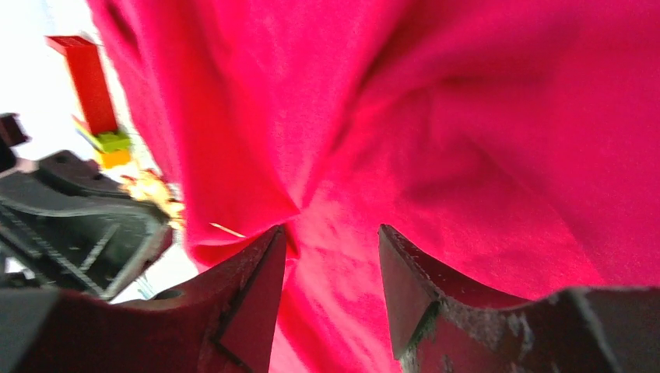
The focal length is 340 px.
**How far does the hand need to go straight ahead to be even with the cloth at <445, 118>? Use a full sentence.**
Projected onto the approach axis, the distance from the fingertips to the cloth at <445, 118> comes to 0.019 metres.

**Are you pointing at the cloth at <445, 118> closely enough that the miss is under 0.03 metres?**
no

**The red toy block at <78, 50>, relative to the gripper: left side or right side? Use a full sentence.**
With the gripper as reference, the red toy block at <78, 50> sits to the left.

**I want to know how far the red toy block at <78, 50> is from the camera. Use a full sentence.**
The z-distance from the camera to the red toy block at <78, 50> is 0.349 metres.

